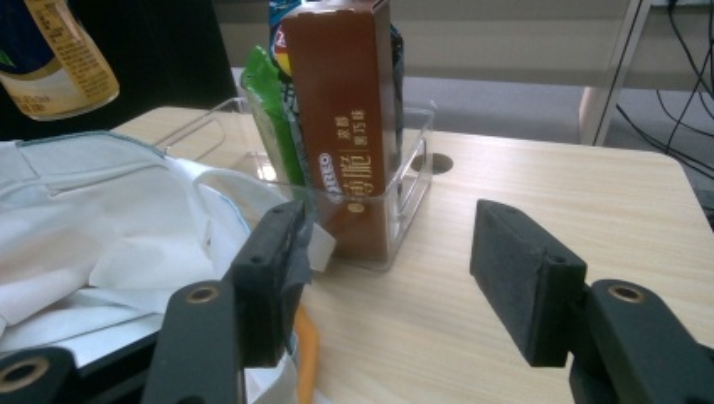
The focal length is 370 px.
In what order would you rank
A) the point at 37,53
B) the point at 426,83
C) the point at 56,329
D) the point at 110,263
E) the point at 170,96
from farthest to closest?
the point at 426,83 > the point at 170,96 > the point at 110,263 > the point at 56,329 > the point at 37,53

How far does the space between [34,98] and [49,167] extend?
0.151 ft

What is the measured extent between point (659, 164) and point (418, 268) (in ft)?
0.988

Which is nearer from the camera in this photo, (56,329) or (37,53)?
(37,53)

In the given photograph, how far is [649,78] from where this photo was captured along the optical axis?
124.3cm

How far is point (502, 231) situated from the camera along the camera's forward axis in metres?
0.085

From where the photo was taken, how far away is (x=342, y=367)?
0.241 meters

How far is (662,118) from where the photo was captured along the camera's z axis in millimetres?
1699

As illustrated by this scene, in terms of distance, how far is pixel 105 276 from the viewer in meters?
0.304

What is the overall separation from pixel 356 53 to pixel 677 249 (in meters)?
0.299

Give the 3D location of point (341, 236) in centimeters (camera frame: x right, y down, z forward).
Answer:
(-1.3, 2.7, 29.3)

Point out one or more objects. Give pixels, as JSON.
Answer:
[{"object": "clear plastic box", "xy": [413, 169]}]

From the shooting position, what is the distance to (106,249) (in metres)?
0.324

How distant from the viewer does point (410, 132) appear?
0.367 metres

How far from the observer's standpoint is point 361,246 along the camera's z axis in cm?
29.4

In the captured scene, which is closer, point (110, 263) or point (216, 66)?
point (110, 263)

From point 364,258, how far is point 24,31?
0.264 meters

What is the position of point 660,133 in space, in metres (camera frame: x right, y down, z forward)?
(1.347, -0.306, 1.609)
